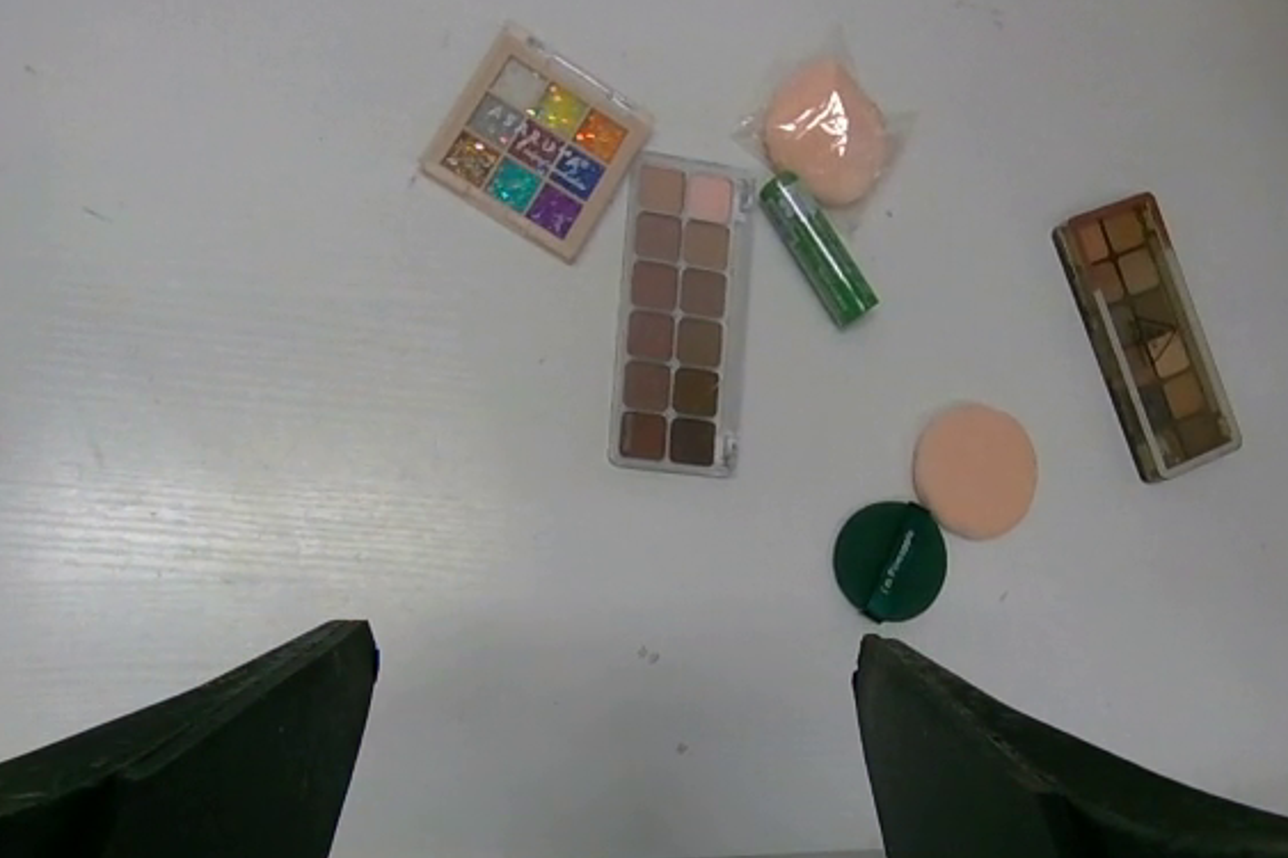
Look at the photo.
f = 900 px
Measured side to side, is the small multicolour palette at [541, 140] larger than 9 centimeters?
No.
How much length does the brown palette at [1119, 264] have? Report lengths in cm. Answer in a sentence.
The longest side of the brown palette at [1119, 264] is approximately 12.8 centimeters.
How much distance lies between the brown palette at [1119, 264] and the small multicolour palette at [541, 140], point to point? Report lengths in cm. Answer in a sentence.
As the crow flies, the brown palette at [1119, 264] to the small multicolour palette at [541, 140] is 27.2 centimeters.
The small multicolour palette at [541, 140] — depth? Report lengths in cm. Answer in a sentence.
The z-distance from the camera to the small multicolour palette at [541, 140] is 36.2 centimeters.
